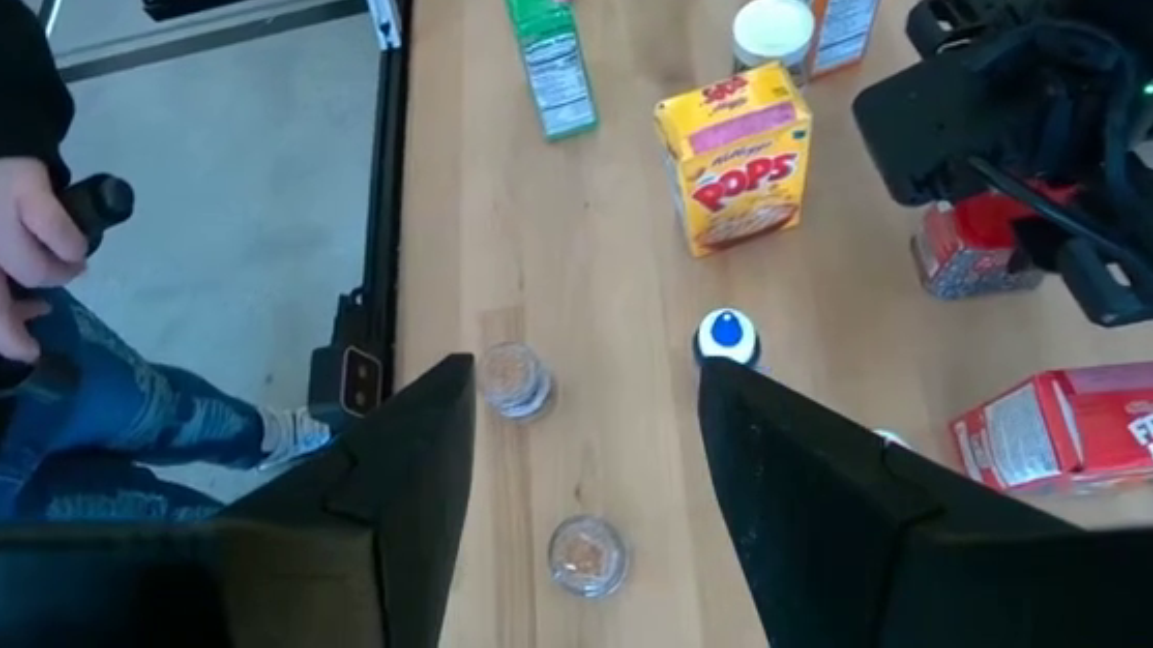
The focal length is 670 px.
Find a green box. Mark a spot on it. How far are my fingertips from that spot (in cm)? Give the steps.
Where the fingertips would meet: at (595, 385), depth ≈ 10.9 cm
Green box: at (541, 13), depth ≈ 40.9 cm
Forward = object depth - fingertip depth = 40.9 - 10.9 = 30.0 cm
Right of the fingertips ≈ -0.4 cm
Down from the fingertips ≈ -17.6 cm
Total distance = √(forward² + right² + down²) = √(30.0² + (-0.4)² + (-17.6)²) = 34.8 cm
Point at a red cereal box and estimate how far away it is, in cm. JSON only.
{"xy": [1083, 431], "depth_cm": 25.4}
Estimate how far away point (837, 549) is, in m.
0.067
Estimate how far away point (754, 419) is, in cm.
8.4
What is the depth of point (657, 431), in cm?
41.3
